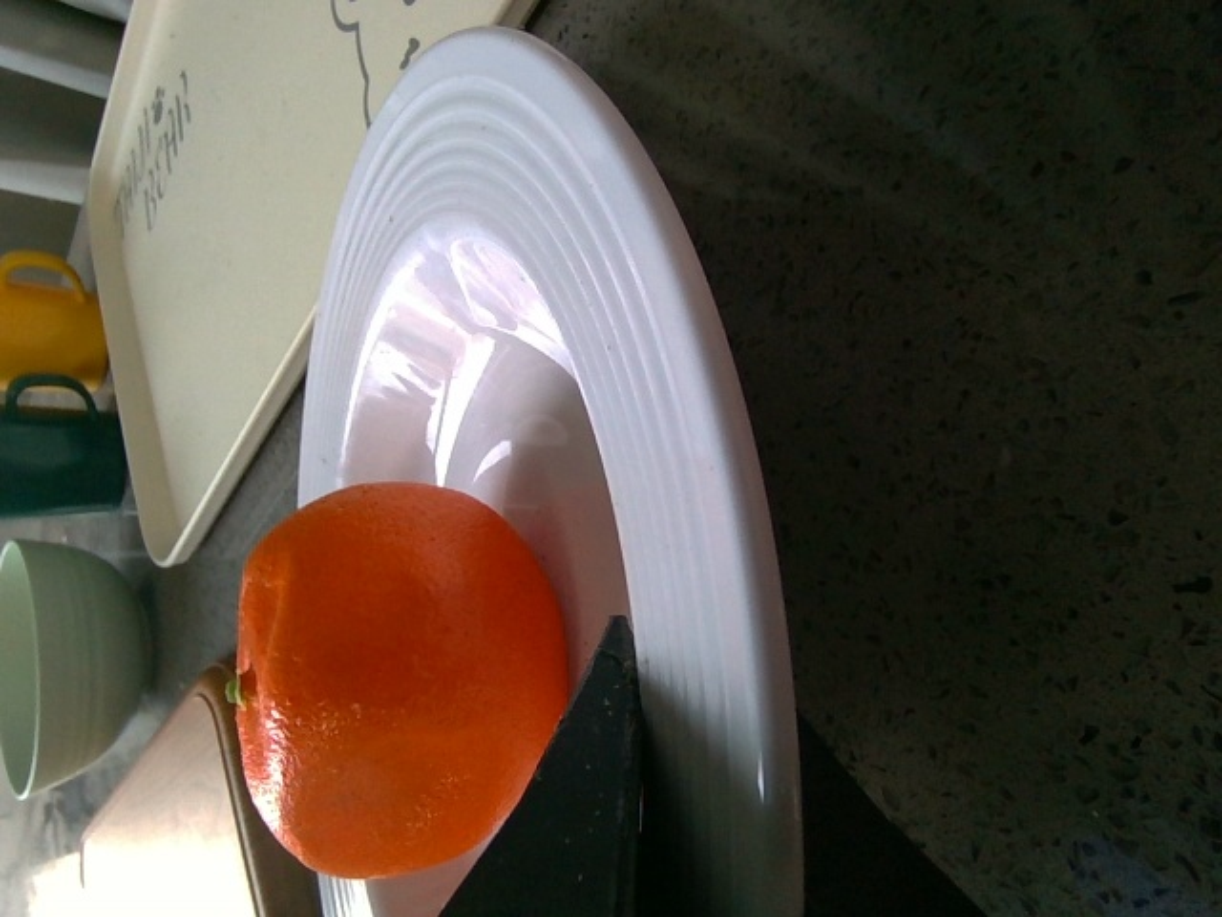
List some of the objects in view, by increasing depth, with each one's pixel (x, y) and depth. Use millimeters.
1. orange fruit: [401, 682]; 128 mm
2. light green cup: [75, 656]; 395 mm
3. dark green mug: [50, 463]; 439 mm
4. yellow mug: [42, 327]; 465 mm

